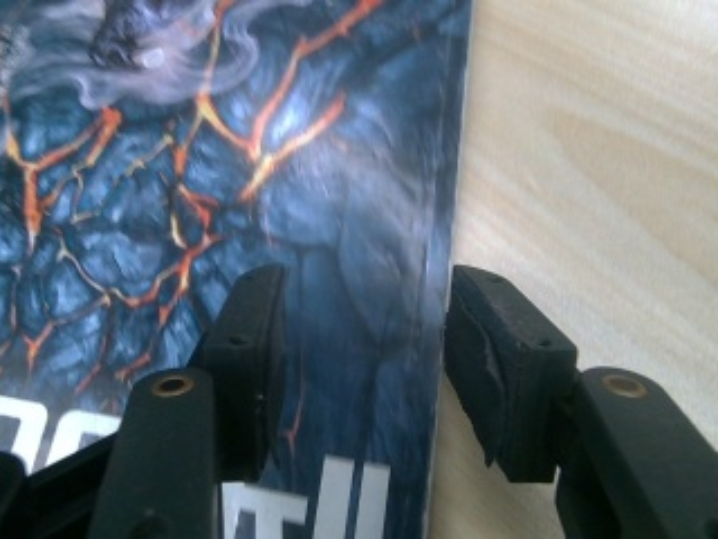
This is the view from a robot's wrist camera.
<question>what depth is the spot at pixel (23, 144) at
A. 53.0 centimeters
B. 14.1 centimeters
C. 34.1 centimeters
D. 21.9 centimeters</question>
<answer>B</answer>
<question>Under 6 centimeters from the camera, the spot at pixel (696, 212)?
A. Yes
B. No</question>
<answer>B</answer>
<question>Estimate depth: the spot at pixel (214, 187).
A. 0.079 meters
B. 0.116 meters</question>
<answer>B</answer>
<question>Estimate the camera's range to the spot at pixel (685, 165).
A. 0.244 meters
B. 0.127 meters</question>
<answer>B</answer>
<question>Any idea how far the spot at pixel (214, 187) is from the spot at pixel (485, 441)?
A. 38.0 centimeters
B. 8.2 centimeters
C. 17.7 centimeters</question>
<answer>B</answer>
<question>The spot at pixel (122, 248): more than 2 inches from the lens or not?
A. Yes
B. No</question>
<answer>A</answer>
